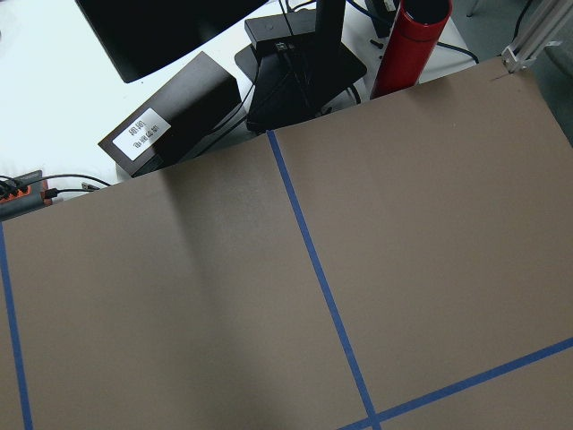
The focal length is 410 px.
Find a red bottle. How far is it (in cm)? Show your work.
Position in the image: (407, 44)
Opposite edges: (387, 41), (430, 55)
Span in the image = sqrt((430 - 387)^2 + (55 - 41)^2) = 45 px
Actual span ≈ 6.1 cm
Distance = focal length * actual span / span in the image = 410 * 6.1 / 45 = 55.6 cm
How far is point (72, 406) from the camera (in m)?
0.508
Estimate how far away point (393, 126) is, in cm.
59.8
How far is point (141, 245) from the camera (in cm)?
55.9
